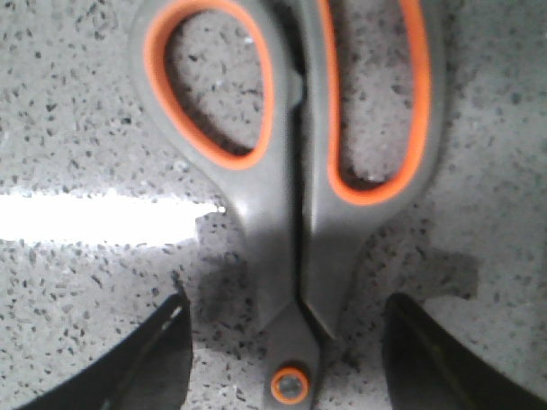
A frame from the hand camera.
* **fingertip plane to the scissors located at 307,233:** 0.010 metres
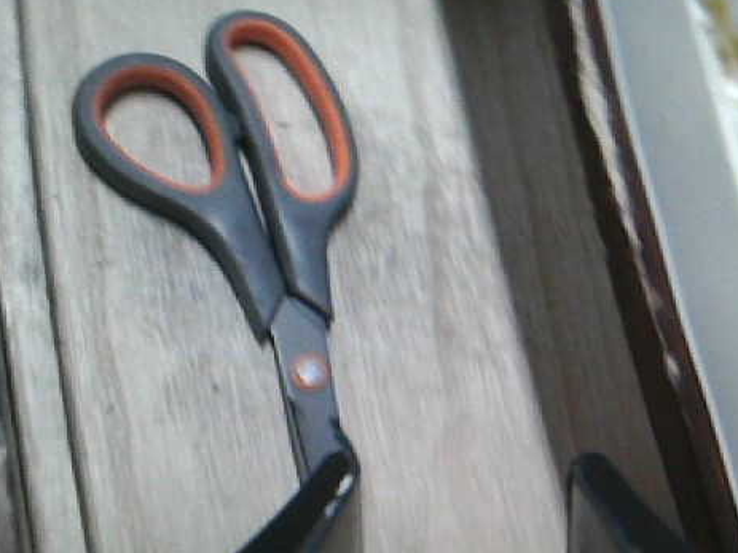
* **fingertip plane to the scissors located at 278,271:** 0.122 metres
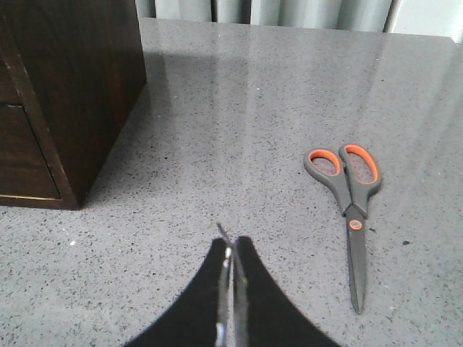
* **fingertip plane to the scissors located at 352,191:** 0.218 metres
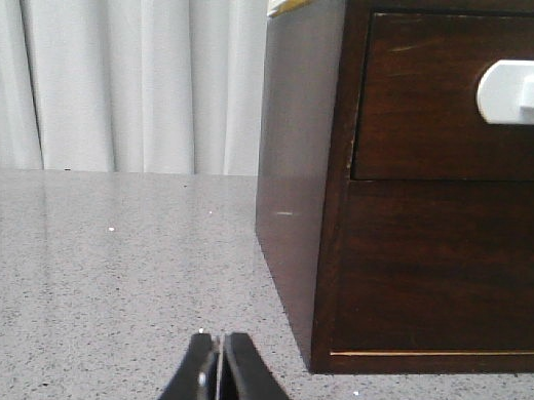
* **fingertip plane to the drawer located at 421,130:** 0.155 metres
